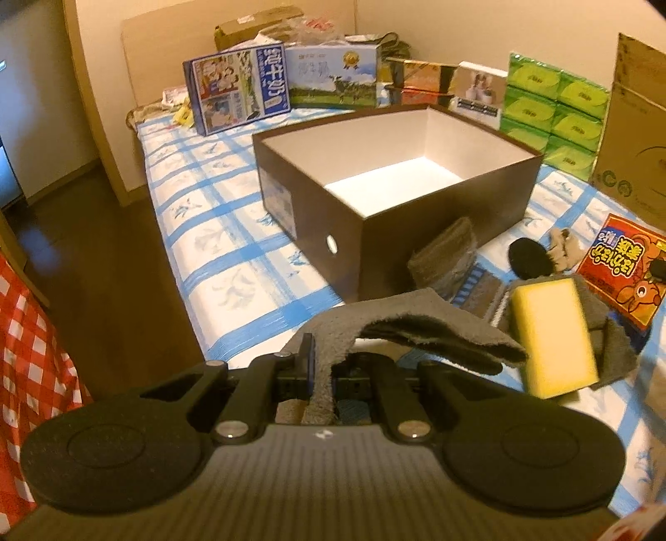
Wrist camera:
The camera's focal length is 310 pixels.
which one closer to camera, the blue-checked bed cover at (217, 233) or the yellow sponge at (554, 337)? Use a full sentence. -> Looking at the blue-checked bed cover at (217, 233) and the yellow sponge at (554, 337), the camera sits closer to the yellow sponge.
What's the distance from my viewpoint to the open brown box at (437, 217)? Round it. Use a full sentence. -> The scene depth at the open brown box at (437, 217) is 0.28 meters.
In terms of distance from the camera, does the folded brown cloth at (446, 258) exceed the spot at pixel (333, 519)? Answer yes or no. -> Yes.
Please determine how far apart the yellow sponge at (554, 337) and the blue-checked bed cover at (217, 233) are. Round it. Use a full sentence. -> A string stretched from the yellow sponge at (554, 337) to the blue-checked bed cover at (217, 233) would measure 0.43 meters.
Identify the one closer to the camera: the spot at pixel (361, 139) or the spot at pixel (374, 89). Use a full sentence. -> In this photo, of the spot at pixel (361, 139) and the spot at pixel (374, 89), the one closer to the camera is the spot at pixel (361, 139).
What's the depth to the spot at pixel (244, 121)? Round it. Use a full sentence. -> The camera is separated from the spot at pixel (244, 121) by 0.79 meters.
Depth estimate for the spot at pixel (214, 85), please. Round it. Use a full sentence. -> The distance between the lens and the spot at pixel (214, 85) is 0.68 meters.
Report the depth value at the spot at pixel (214, 162). Round it. Use a full sentence. -> The spot at pixel (214, 162) appears at a camera distance of 0.61 meters.
